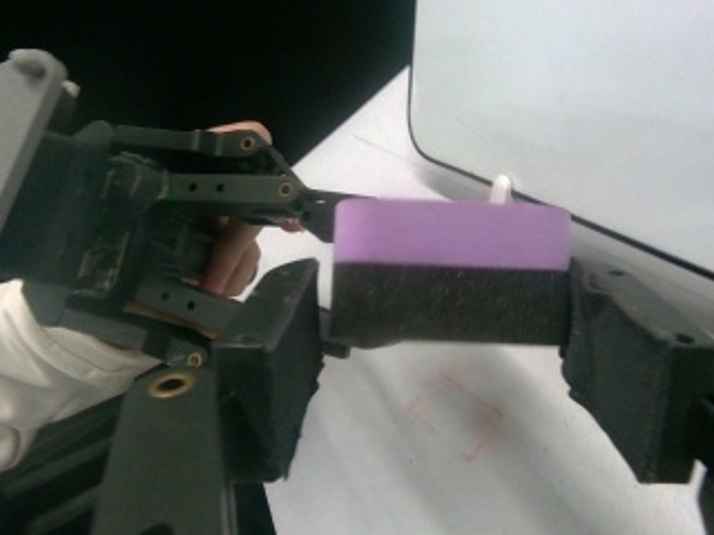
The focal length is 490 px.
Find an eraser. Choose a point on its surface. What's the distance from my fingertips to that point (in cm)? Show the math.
Where the fingertips would meet: at (437, 295), depth ≈ 11.2 cm
Eraser: at (449, 268), depth ≈ 9.4 cm
Forward = object depth - fingertip depth = 9.4 - 11.2 = -1.8 cm
Right of the fingertips ≈ 0.1 cm
Down from the fingertips ≈ -0.6 cm
Straight-line distance = sqrt(forward^2 + right^2 + down^2) = sqrt((-1.8)^2 + 0.1^2 + (-0.6)^2) = 1.9 cm
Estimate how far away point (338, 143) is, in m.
0.496
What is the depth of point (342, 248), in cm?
9.7
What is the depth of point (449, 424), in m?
0.211
